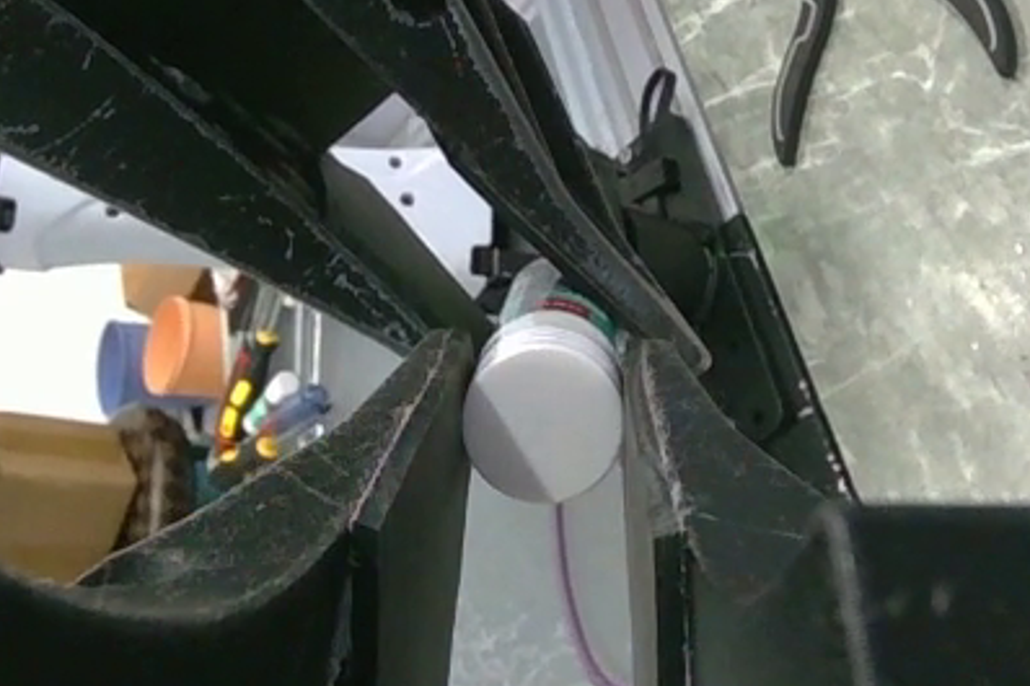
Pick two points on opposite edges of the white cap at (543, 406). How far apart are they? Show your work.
True size: about 2.3 cm
Edge pixels: (543, 314), (543, 503)
Apparent size = 503 - 314 = 189 px
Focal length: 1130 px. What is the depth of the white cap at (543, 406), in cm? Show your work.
Distance = focal length * true size / apparent size = 1130 * 2.3 / 189 = 13.8 cm
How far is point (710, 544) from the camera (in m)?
0.08
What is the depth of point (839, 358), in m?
0.52
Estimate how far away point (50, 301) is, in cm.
299.5
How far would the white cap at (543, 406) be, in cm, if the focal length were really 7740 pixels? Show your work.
Distance = focal length * true size / apparent size = 7740 * 2.3 / 189 = 94.2 cm
